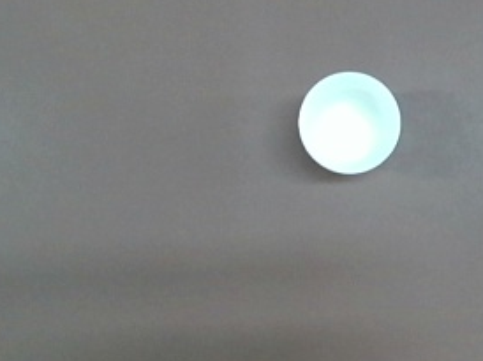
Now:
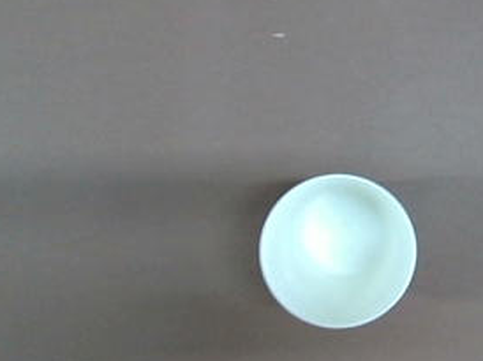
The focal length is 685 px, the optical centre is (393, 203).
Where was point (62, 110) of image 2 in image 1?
[159, 49]
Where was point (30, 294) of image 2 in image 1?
[136, 178]
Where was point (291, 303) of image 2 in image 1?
[319, 160]
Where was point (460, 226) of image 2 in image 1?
[435, 125]
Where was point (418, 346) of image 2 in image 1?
[407, 211]
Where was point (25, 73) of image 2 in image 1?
[134, 24]
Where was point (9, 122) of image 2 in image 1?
[122, 58]
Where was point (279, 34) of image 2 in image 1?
out of view
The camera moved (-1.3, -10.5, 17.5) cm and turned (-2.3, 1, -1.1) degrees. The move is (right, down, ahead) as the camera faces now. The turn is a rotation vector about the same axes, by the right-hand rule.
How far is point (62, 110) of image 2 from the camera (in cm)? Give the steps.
Match in image 1: (159, 49)
Lens distortion: small
With the camera's turn undone = (159, 49) rotated by (2.3, -1, 1.1) degrees = (146, 14)
Shift in y = 14 - 110 = -96 px
Pixels from centre = 14 - 203 = -189 px
Depth = (focal length * move down - pixels from centre * move ahead) / shift = (685 * (-10.5) - (-189) * 17.5) / (-96) = (-7192.5 - (-3307.5)) / (-96) = -3885 / (-96) = 40.5 cm
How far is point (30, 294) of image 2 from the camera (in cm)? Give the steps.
Match in image 1: (136, 178)
Lens distortion: small
With the camera's turn undone = (136, 178) rotated by (2.3, -1, 1.1) degrees = (122, 145)
Shift in y = 145 - 294 = -149 px
Pixels from centre = 145 - 203 = -58 px
Depth = (focal length * move down - pixels from centre * move ahead) / shift = (685 * (-10.5) - (-58) * 17.5) / (-149) = (-7192.5 - (-1015)) / (-149) = -6177.5 / (-149) = 41.5 cm
